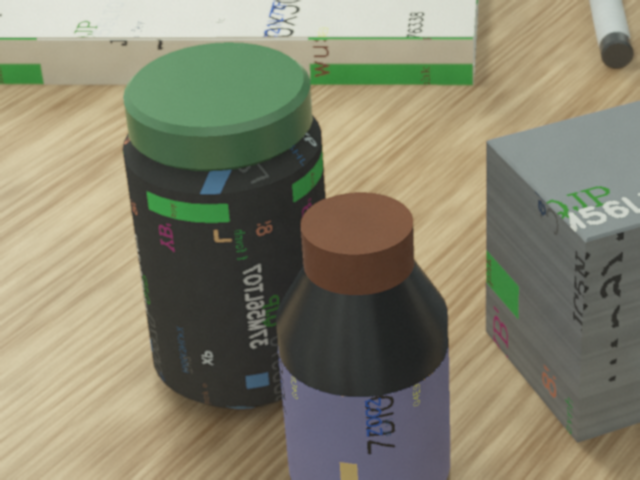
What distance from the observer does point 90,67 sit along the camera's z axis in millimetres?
711

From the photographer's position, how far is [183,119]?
471mm

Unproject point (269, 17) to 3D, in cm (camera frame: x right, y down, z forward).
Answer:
(-2.2, -9.7, 71.0)

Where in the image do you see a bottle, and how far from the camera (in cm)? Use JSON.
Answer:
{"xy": [364, 349], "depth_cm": 43.0}

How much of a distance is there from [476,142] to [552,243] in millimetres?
179

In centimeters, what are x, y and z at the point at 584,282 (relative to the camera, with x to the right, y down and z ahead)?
(7.6, 1.2, 46.9)

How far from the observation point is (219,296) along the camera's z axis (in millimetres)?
495

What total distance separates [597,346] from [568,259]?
30 mm

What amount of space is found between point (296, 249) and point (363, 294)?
7.0 centimetres

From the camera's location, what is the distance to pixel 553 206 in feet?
1.564

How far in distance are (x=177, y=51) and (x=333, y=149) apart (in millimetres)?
162

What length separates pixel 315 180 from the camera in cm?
49.3

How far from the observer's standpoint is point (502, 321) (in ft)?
1.758

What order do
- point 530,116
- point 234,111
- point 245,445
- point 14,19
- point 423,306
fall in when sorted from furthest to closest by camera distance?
1. point 14,19
2. point 530,116
3. point 245,445
4. point 234,111
5. point 423,306

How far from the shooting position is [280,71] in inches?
19.35

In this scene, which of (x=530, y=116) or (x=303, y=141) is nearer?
(x=303, y=141)

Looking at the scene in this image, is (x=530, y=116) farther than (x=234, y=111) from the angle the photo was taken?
Yes

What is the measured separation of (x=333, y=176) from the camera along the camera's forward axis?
2.106ft
